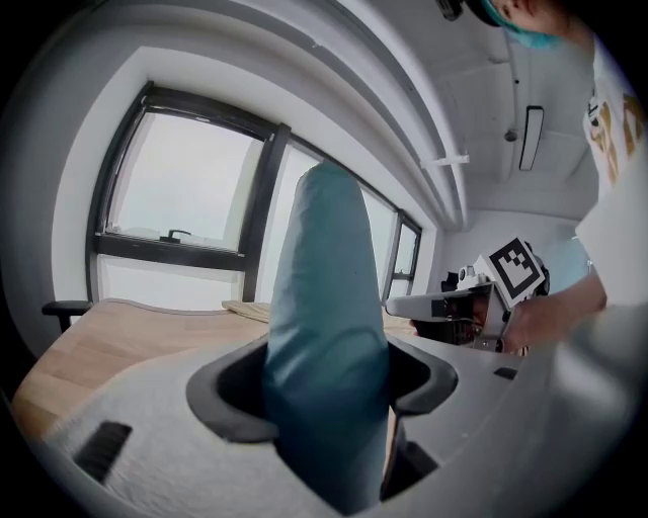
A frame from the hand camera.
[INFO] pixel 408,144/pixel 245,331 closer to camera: Pixel 245,331
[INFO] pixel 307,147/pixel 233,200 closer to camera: Pixel 233,200
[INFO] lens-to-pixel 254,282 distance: 854 mm
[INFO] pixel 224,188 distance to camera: 759 mm
